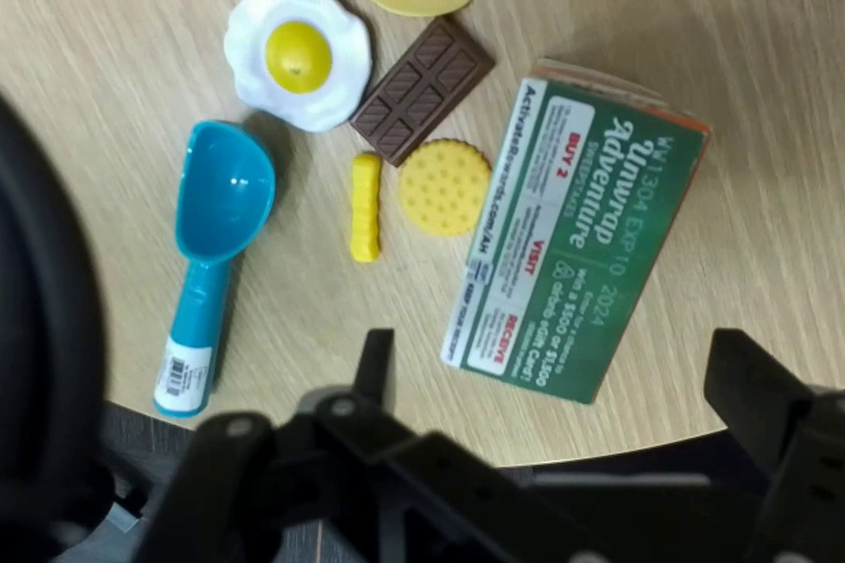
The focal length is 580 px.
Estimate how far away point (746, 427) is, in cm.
13.9
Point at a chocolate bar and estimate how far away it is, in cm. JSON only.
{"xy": [422, 90], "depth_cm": 25.9}
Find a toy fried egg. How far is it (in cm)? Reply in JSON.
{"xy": [299, 58], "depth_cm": 26.0}
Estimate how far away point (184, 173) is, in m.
0.278
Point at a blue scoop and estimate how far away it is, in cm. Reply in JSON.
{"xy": [219, 197], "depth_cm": 28.4}
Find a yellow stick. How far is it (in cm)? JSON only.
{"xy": [366, 209], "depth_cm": 28.5}
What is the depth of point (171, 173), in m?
0.303
